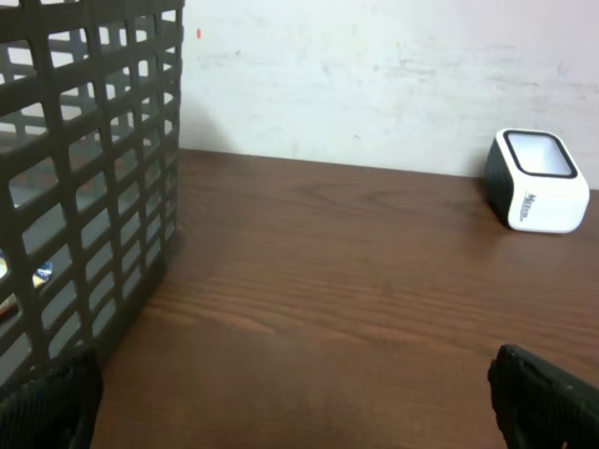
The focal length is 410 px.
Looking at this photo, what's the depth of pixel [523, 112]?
0.556 meters.
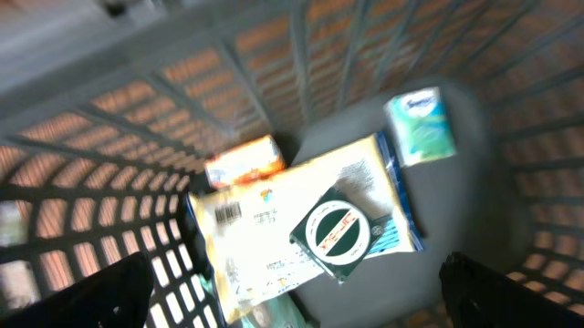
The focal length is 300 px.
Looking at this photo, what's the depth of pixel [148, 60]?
0.120 meters.
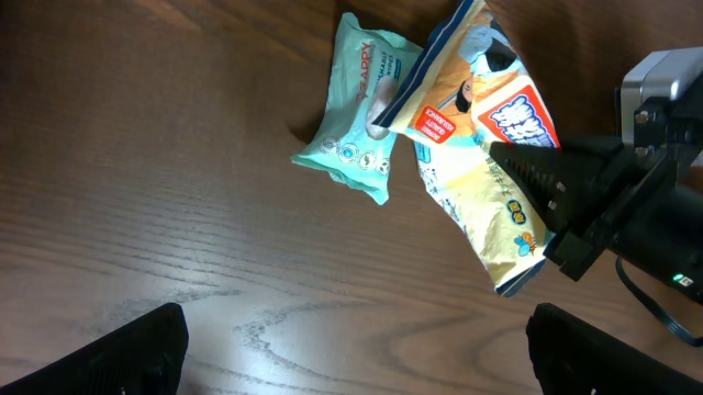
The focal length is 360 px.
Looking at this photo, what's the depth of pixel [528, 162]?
0.248 meters.
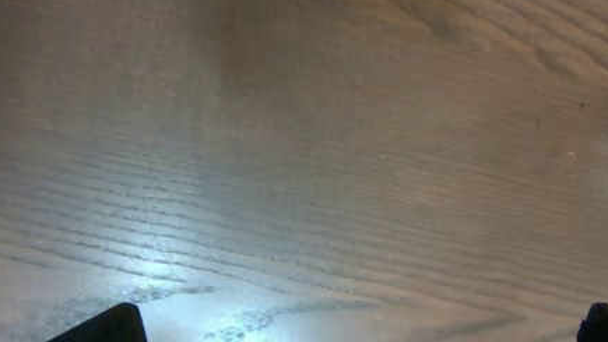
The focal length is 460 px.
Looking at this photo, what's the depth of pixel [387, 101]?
0.286 meters.
